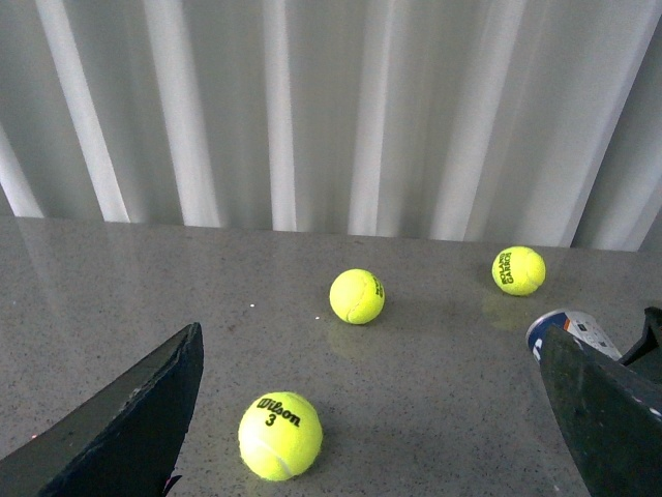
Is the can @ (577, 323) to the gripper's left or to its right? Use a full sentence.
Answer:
To line up with the can @ (577, 323), the gripper must shift right.
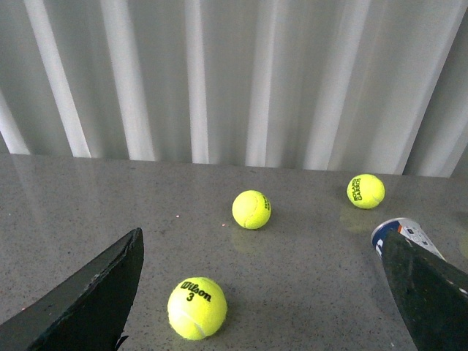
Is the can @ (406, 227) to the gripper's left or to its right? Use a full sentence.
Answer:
To line up with the can @ (406, 227), the gripper must shift right.
